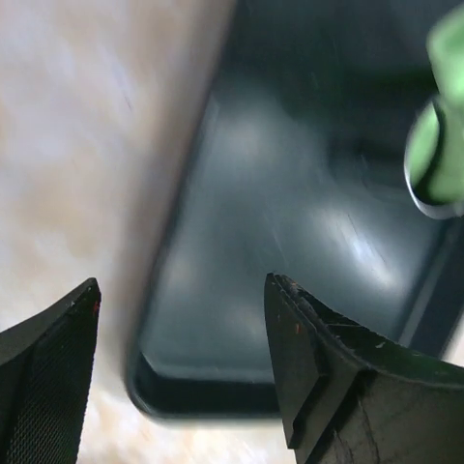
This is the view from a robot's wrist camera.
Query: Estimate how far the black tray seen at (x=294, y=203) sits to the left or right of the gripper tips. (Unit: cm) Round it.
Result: I'd say 6 centimeters to the right.
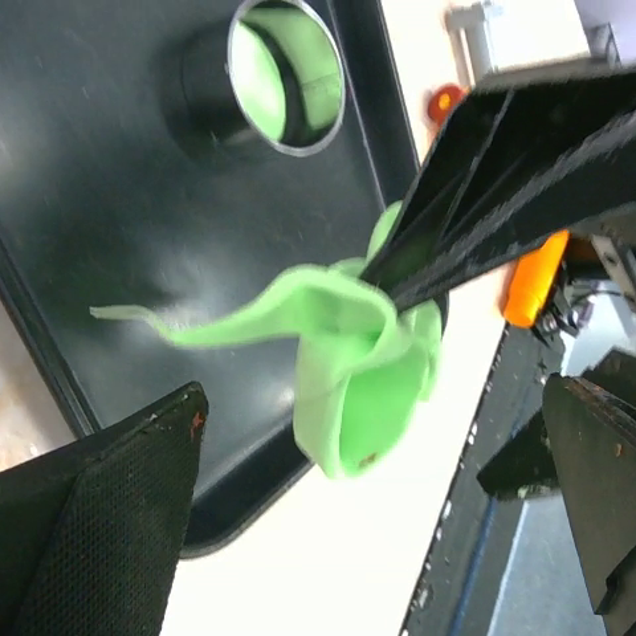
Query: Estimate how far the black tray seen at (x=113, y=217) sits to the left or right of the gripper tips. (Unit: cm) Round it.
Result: I'd say 11 centimeters to the left.
